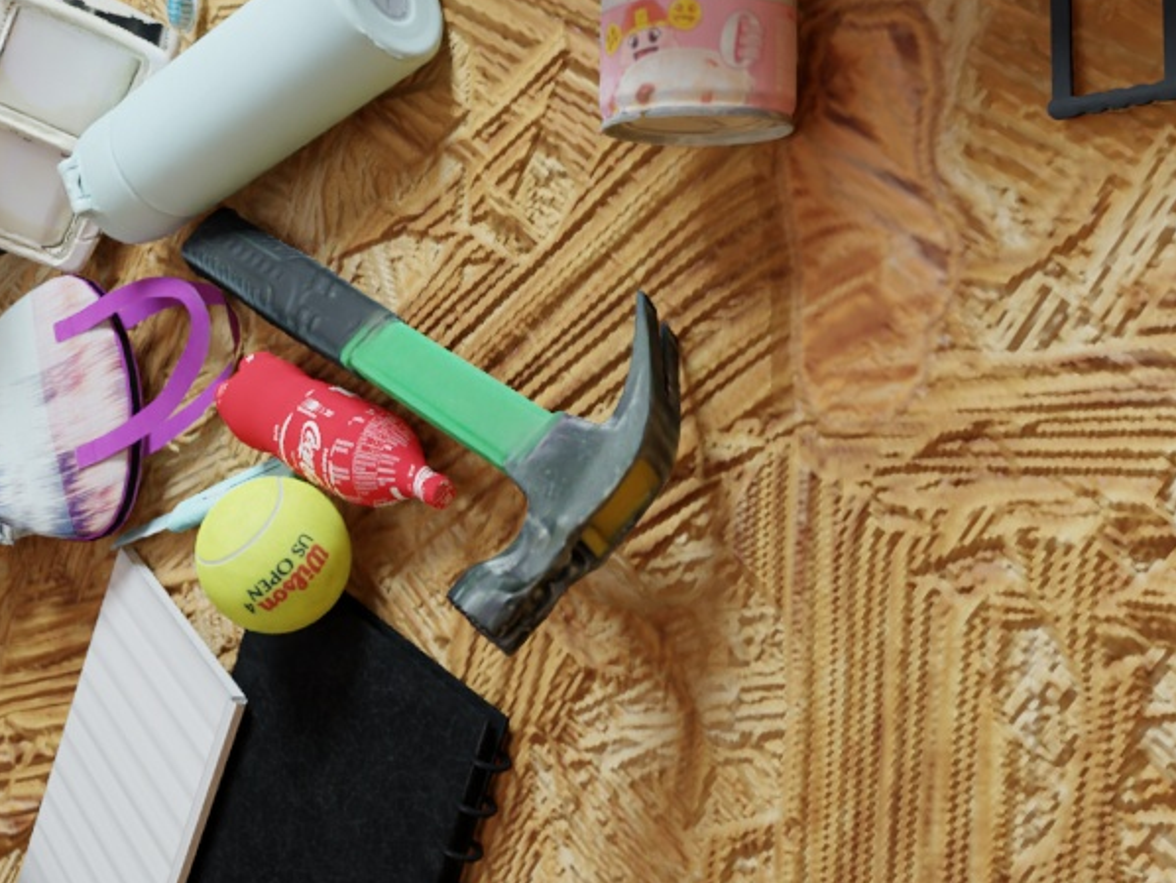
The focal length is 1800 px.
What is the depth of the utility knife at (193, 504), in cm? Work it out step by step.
Edge pixels: (123, 548), (281, 461)
Actual size across the view ≈ 8.6 cm
Size in the image = sqrt((281 - 123)^2 + (548 - 461)^2) = 180 px
Depth = focal length * actual size / size in the image = 1800 * 8.6 / 180 = 86.0 cm
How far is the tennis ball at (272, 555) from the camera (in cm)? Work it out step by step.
Edge pixels: (272, 476), (272, 635)
Actual size across the view ≈ 6.7 cm
Size in the image = 635 - 476 = 159 px
Depth = focal length * actual size / size in the image = 1800 * 6.7 / 159 = 75.8 cm
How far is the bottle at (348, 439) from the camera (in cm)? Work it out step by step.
Edge pixels: (221, 386), (450, 502)
Actual size across the view ≈ 10.9 cm
Size in the image = sqrt((450 - 221)^2 + (502 - 386)^2) = 257 px
Depth = focal length * actual size / size in the image = 1800 * 10.9 / 257 = 76.3 cm
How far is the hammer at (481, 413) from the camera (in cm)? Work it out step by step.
Edge pixels: (218, 209), (541, 623)
Actual size across the view ≈ 21.2 cm
Size in the image = sqrt((541 - 218)^2 + (623 - 209)^2) = 525 px
Depth = focal length * actual size / size in the image = 1800 * 21.2 / 525 = 72.7 cm
